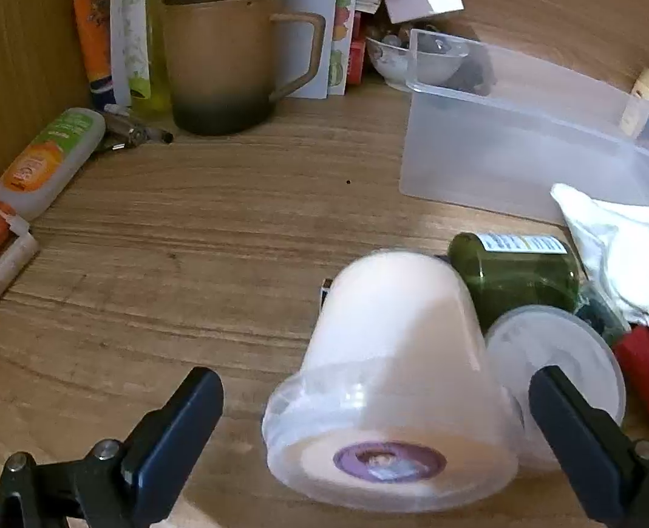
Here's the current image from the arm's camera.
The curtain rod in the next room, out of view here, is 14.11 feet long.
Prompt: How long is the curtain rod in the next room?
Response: The curtain rod is 14.11 feet long.

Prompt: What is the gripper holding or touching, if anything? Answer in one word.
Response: Nothing

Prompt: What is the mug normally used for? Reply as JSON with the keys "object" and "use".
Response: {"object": "mug", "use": "holding drinks"}

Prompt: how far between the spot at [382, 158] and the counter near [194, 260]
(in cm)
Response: 14.5

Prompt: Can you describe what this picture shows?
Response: A gripper with two black fingers is above a wooden surface cluttered with a mug, bottles, a clear plastic bin and a pale container lying on its side.

